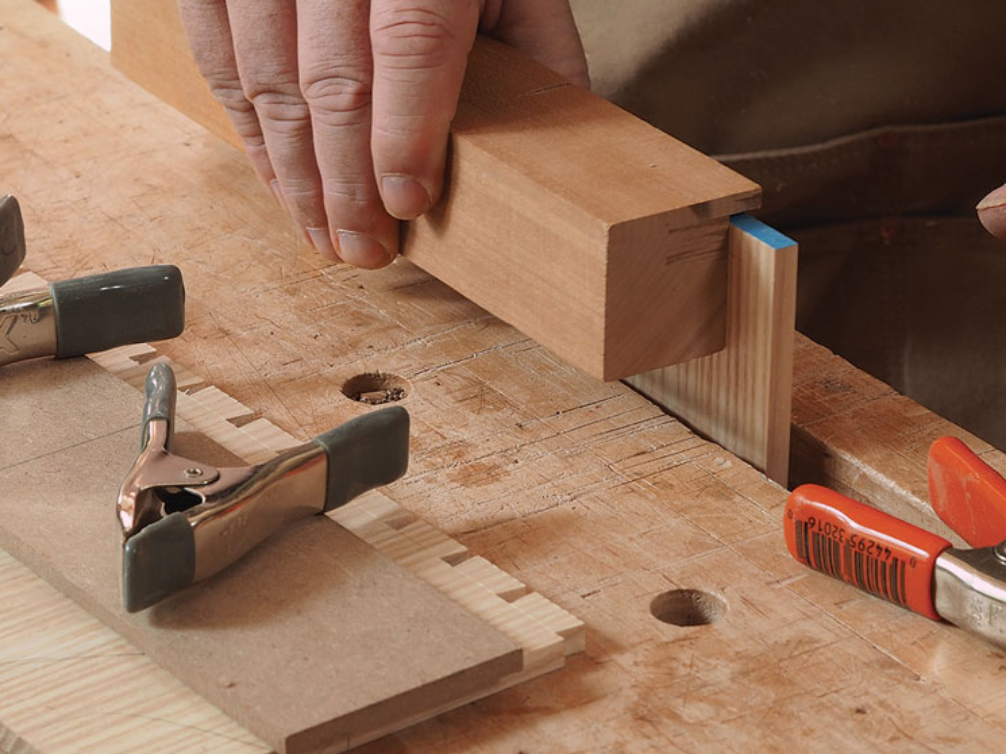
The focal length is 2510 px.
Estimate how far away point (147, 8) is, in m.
1.042
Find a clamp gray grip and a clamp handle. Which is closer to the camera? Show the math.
Clamp gray grip: pixel (119, 308), depth ≈ 83.2 cm
Clamp handle: pixel (863, 546), depth ≈ 73.8 cm
Depths: 73.8 < 83.2
Closer to the camera: clamp handle
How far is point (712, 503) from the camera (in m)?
0.803
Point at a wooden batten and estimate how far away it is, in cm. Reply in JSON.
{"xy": [517, 191], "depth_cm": 83.2}
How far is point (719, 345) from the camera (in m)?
0.834
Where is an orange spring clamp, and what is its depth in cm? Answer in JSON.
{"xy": [955, 570], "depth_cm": 72.4}
